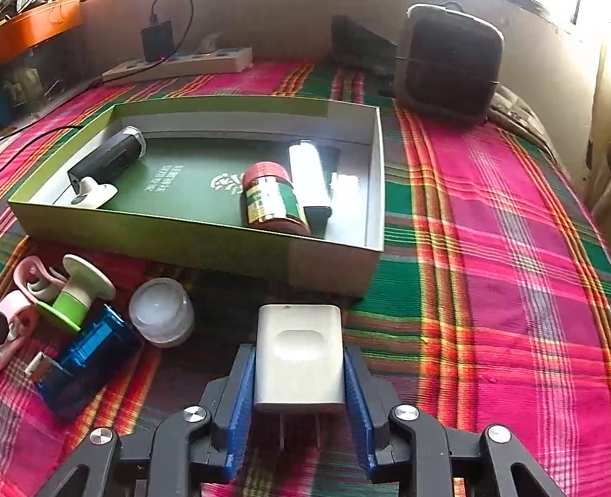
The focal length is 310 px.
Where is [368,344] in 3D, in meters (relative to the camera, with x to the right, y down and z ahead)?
(0.028, 0.042, 0.132)

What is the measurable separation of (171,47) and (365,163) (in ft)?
1.393

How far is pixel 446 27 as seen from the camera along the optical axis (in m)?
0.241

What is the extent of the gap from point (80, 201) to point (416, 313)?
0.653ft

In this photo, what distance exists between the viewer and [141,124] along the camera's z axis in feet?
0.824

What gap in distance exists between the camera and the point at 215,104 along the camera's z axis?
0.233 metres

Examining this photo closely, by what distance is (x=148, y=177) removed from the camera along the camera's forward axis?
207 millimetres

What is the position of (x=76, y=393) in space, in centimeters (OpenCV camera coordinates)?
(-9.7, 5.9, 9.6)

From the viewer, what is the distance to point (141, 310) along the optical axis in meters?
0.118

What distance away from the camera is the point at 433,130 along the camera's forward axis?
0.290 m

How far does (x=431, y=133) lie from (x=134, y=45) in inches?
22.32

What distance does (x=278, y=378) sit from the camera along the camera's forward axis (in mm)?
102

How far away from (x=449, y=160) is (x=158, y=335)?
25.7cm

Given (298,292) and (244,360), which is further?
(298,292)

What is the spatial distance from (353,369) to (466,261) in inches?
4.35

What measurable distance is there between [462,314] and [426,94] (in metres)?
0.260

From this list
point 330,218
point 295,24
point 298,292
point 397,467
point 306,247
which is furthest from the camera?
point 295,24

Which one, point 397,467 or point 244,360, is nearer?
point 397,467

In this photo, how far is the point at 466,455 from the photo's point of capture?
0.197 ft

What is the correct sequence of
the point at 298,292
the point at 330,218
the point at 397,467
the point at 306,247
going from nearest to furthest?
1. the point at 397,467
2. the point at 306,247
3. the point at 298,292
4. the point at 330,218

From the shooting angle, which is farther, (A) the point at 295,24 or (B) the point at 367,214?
(A) the point at 295,24

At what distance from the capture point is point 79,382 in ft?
0.318

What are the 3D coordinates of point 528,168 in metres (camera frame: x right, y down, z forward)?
(0.239, -0.091, 0.269)
